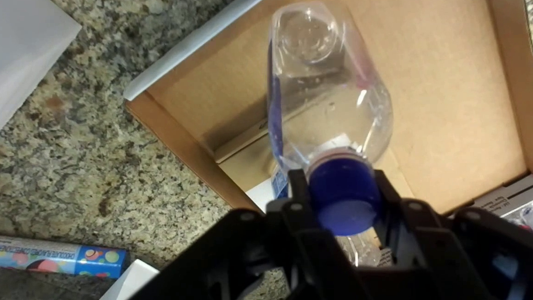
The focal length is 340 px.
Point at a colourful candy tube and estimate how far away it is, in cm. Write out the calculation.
Location: (49, 255)
Opposite edges: (51, 272), (55, 242)
Size in pixels = √((55 − 51)² + (272 − 242)²) = 30 px
Actual size ≈ 3.4 cm
Distance from the camera = focal length × actual size ÷ size in pixels = 340 × 3.4 ÷ 30 = 38.5 cm
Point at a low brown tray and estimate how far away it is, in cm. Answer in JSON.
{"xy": [450, 99], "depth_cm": 36.8}
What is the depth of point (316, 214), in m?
0.14
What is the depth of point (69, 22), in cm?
28.3
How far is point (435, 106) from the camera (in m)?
0.37
